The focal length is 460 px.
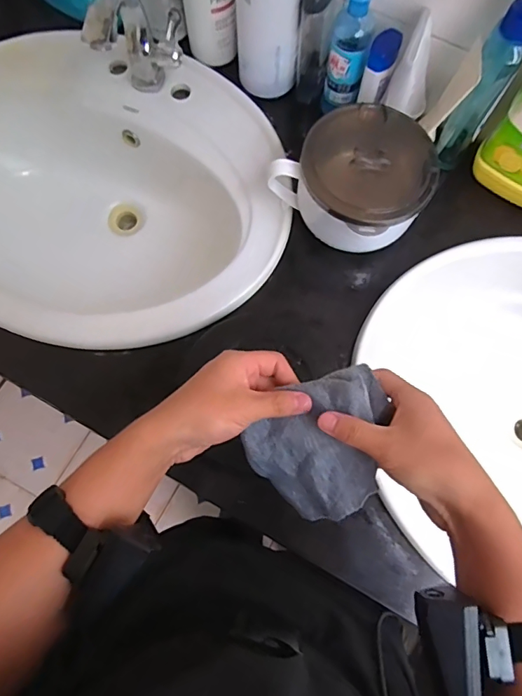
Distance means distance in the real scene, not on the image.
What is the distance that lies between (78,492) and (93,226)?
525mm

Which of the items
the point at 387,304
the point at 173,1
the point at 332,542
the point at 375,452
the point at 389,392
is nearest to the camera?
the point at 375,452

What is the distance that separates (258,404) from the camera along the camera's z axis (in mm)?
362

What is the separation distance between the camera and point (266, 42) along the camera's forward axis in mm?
575

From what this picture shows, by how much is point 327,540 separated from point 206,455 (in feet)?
0.565

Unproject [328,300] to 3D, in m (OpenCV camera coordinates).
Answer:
(0.088, -0.061, 0.608)

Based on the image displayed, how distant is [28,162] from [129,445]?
51.8 centimetres

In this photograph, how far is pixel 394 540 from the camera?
1.678ft

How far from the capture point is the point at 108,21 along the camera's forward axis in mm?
508

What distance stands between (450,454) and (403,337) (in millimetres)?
303

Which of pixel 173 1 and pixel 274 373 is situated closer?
pixel 274 373

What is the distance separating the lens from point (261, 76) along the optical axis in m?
0.626

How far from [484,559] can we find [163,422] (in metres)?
0.238

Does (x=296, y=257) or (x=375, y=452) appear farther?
(x=296, y=257)

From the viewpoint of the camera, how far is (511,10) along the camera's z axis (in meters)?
0.462

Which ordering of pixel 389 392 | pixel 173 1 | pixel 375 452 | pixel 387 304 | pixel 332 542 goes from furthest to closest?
pixel 173 1 > pixel 387 304 > pixel 332 542 > pixel 389 392 > pixel 375 452

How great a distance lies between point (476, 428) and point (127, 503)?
54.0 centimetres

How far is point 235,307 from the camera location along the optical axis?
1.890 ft

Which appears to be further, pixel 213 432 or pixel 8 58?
pixel 8 58

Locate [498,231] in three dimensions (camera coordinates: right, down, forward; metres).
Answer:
(0.303, -0.147, 0.594)

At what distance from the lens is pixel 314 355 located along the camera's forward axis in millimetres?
537

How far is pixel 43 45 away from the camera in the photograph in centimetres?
66.1

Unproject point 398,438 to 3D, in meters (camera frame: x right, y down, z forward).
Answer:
(0.099, 0.066, 0.332)
